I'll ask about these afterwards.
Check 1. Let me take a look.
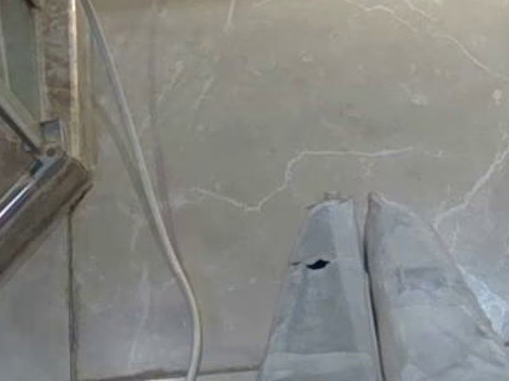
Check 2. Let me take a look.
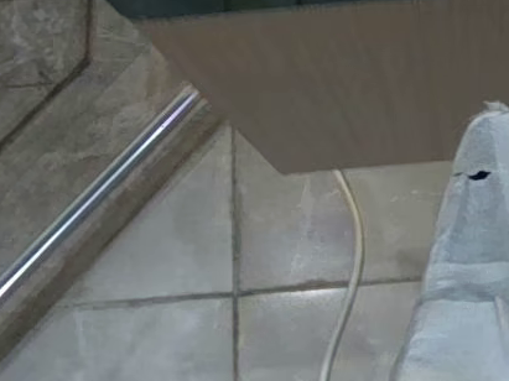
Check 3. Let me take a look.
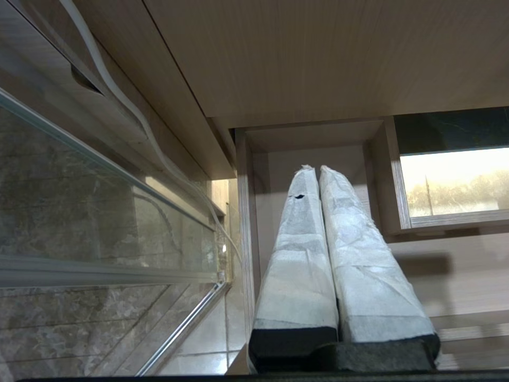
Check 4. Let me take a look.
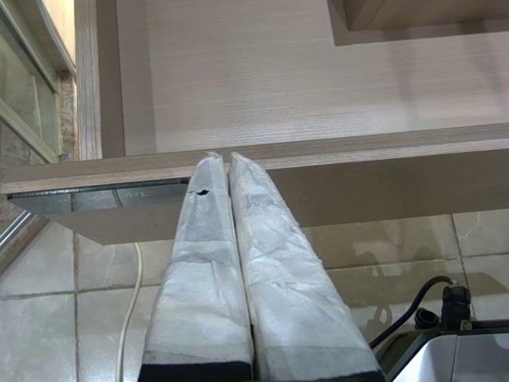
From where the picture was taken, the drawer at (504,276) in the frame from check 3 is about 619 mm away.
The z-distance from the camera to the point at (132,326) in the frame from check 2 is 651 mm.
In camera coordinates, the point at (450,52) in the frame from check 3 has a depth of 364 mm.
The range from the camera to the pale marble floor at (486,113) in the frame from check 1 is 683 mm.
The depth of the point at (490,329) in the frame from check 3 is 497 mm.
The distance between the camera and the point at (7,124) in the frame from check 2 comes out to 697 mm.
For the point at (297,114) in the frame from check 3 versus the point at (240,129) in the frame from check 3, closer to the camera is the point at (297,114) in the frame from check 3.
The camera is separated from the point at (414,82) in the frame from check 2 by 295 mm.
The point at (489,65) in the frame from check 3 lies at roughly 393 mm from the camera.
